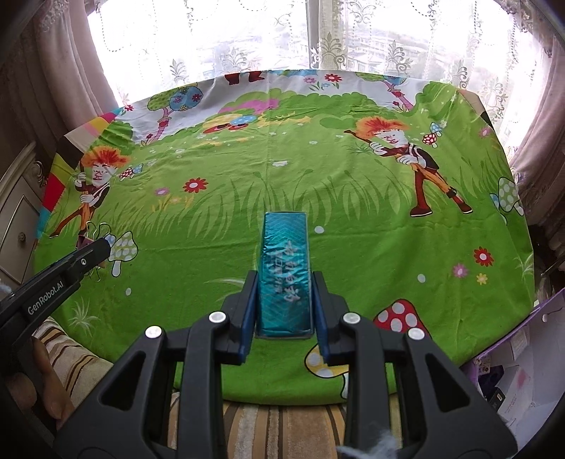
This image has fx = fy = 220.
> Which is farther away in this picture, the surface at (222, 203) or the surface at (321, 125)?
The surface at (321, 125) is the farther one.
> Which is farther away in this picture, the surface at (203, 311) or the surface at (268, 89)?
The surface at (268, 89) is the farther one.
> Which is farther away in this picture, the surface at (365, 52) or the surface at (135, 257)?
The surface at (365, 52) is the farther one.
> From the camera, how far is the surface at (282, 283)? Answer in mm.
Depth: 101mm.
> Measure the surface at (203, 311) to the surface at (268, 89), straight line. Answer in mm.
Just about 500mm.
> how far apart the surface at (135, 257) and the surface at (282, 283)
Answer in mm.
Close to 224mm.
